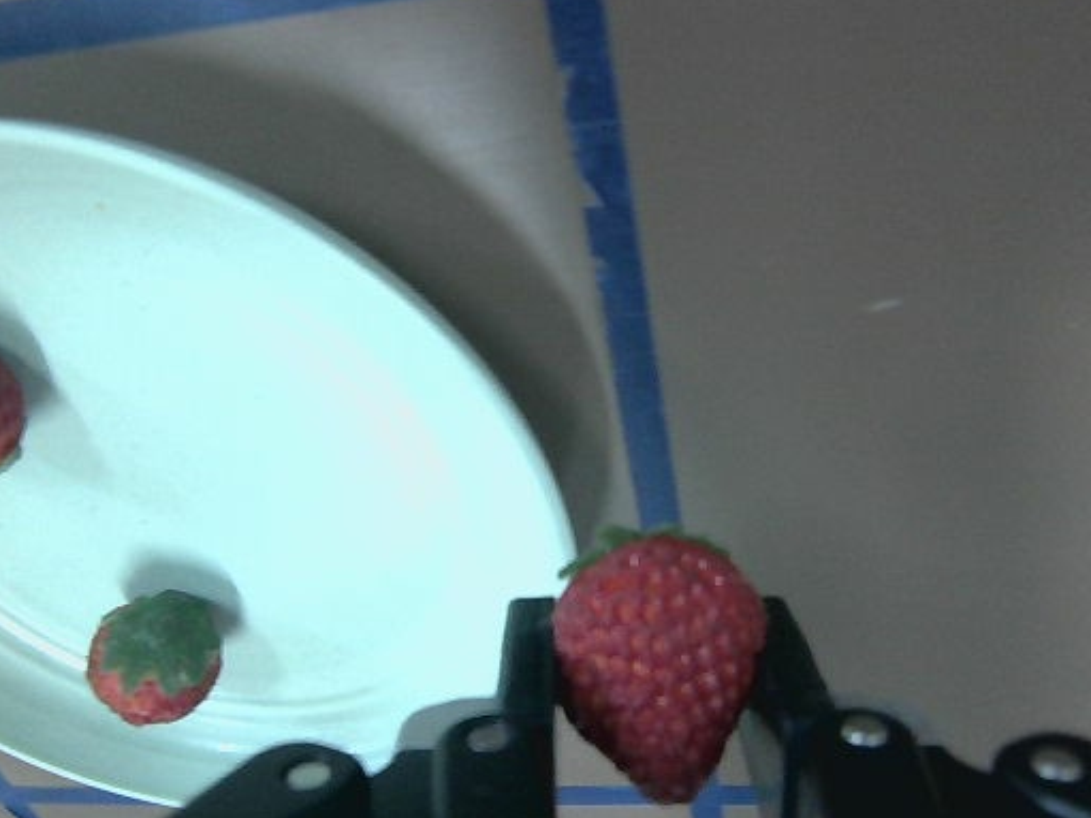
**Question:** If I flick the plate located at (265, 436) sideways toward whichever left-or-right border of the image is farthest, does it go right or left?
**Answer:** Right

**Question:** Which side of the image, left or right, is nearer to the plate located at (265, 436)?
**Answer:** Left

